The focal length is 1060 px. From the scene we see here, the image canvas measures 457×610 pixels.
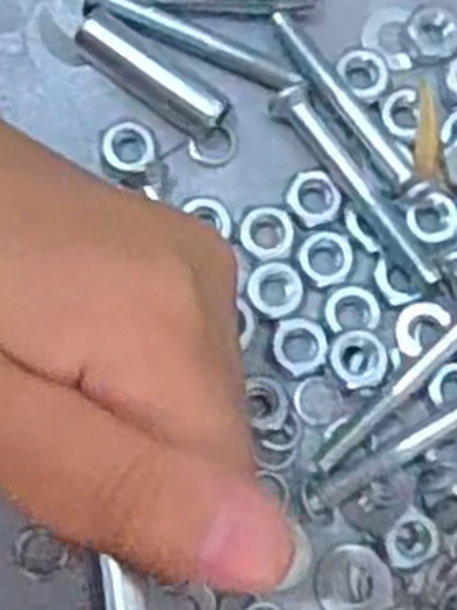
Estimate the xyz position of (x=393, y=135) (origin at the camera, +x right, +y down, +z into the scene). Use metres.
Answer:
(0.039, -0.040, 0.254)

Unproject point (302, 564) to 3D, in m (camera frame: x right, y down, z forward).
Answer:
(0.016, 0.058, 0.241)

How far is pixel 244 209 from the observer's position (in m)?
0.25

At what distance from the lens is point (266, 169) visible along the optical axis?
25.3 cm

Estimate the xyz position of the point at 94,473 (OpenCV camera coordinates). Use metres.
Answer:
(-0.020, 0.025, 0.158)

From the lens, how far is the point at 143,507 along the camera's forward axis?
0.16 meters

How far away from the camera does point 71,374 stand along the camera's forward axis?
16.3 cm

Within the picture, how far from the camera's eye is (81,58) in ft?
0.83

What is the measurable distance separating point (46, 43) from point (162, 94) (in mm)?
32

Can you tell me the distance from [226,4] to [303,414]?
0.10 meters

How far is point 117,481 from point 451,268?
0.12 meters

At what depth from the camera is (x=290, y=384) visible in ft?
0.80

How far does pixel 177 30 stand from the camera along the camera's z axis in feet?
0.83

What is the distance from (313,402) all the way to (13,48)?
0.11 metres

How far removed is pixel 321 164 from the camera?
0.828 ft

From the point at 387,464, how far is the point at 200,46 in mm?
107

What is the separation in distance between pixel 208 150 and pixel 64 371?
0.10 m

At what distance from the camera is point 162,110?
0.820ft
